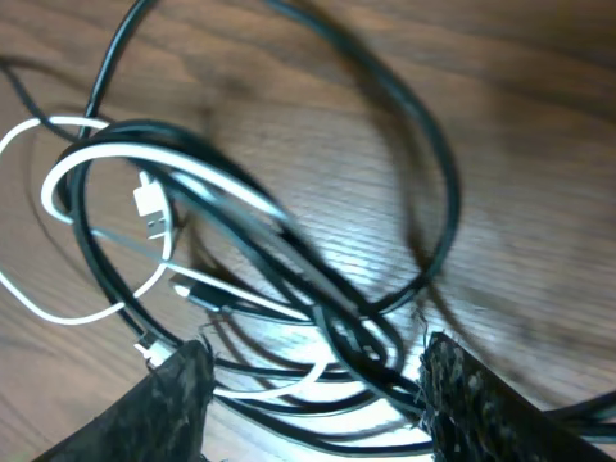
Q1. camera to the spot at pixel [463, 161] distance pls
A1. 6.1 in

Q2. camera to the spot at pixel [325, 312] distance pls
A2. 5.0 in

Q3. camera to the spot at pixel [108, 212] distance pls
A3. 9.0 in

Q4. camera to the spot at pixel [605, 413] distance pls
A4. 6.0 in

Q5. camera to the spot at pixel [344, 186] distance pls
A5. 6.8 in

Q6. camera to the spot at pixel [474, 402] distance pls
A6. 2.8 in

